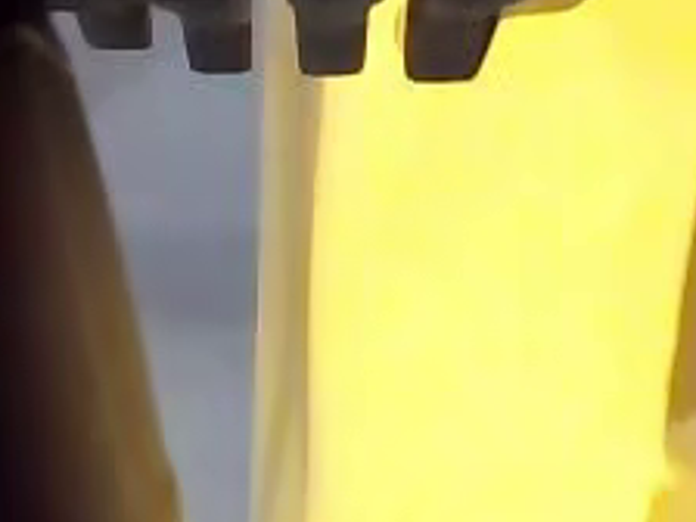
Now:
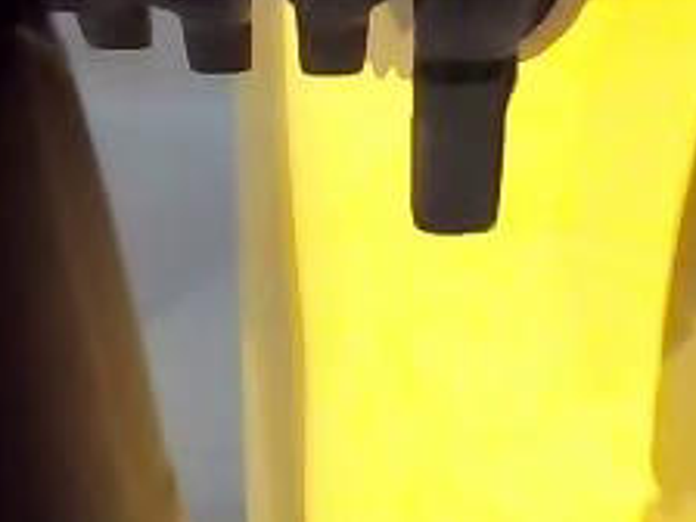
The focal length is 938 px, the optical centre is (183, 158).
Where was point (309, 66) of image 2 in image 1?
on the gripper
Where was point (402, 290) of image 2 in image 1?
out of view
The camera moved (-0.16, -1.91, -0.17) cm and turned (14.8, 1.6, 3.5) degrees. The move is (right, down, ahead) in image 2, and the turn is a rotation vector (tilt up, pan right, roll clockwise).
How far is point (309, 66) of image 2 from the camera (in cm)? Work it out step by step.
Same point in image 1: it moves with the camera, so can't triangulate
Depth ≈ 12.5 cm
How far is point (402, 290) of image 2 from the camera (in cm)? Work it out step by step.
Same point in image 1: out of view, so can't triangulate
Depth ≈ 16.3 cm
